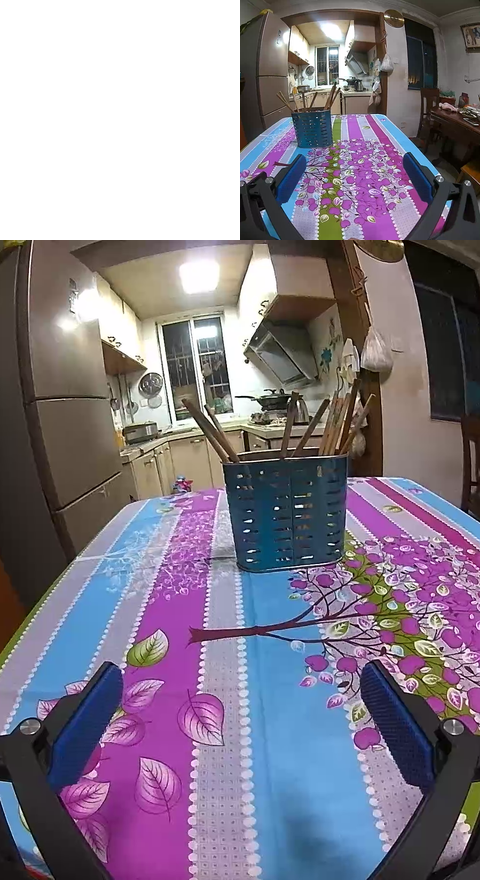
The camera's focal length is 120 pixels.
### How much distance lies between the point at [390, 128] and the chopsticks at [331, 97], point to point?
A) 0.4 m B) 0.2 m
A)

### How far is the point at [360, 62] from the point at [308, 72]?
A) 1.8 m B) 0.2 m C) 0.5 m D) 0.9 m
A)

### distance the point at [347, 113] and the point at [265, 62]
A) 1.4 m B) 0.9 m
A)

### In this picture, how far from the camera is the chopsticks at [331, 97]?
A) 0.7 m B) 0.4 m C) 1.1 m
B)

